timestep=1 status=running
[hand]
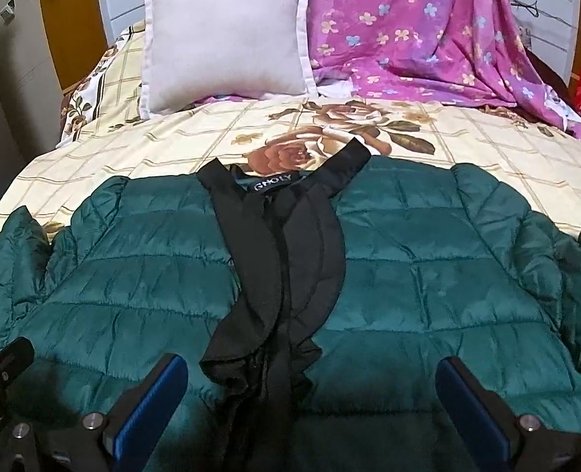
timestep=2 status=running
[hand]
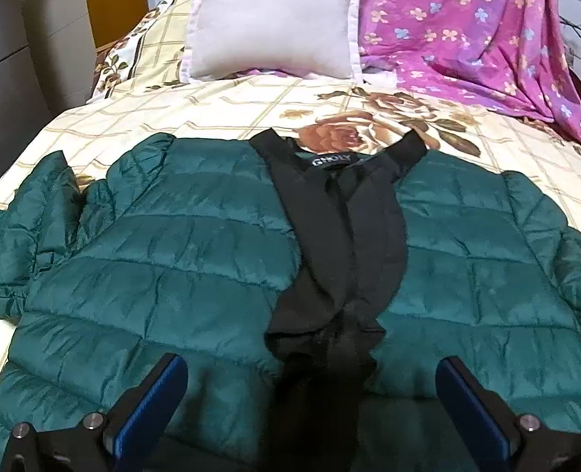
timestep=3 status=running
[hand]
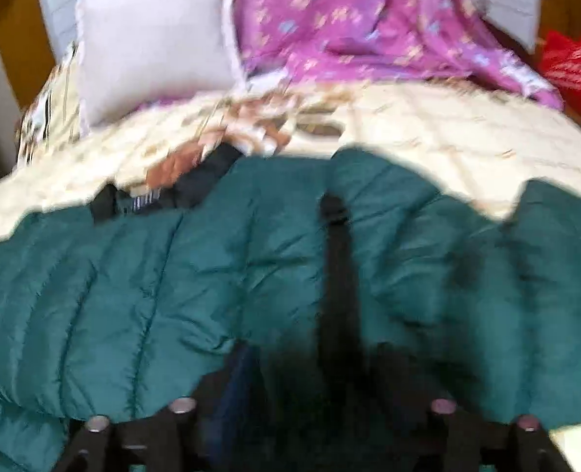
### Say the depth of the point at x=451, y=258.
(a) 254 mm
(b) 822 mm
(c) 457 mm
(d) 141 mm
(d) 141 mm

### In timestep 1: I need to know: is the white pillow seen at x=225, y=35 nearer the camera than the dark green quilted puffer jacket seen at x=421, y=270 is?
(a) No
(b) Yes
(a) No

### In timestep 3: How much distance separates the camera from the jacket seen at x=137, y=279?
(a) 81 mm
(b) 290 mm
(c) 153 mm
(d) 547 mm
(c) 153 mm

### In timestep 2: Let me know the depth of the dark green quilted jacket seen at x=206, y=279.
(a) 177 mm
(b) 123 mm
(a) 177 mm

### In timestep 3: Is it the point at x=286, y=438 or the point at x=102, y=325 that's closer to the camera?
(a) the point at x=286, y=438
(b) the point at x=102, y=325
(a) the point at x=286, y=438

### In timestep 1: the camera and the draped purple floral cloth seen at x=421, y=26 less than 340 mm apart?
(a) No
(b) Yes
(a) No

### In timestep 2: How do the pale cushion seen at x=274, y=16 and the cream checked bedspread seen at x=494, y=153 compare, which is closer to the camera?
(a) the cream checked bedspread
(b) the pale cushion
(a) the cream checked bedspread

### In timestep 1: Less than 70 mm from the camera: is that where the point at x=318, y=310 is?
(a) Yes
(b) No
(b) No

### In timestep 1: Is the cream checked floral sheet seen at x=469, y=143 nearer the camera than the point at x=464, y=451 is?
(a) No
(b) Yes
(a) No

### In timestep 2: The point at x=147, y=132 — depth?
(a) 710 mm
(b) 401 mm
(b) 401 mm

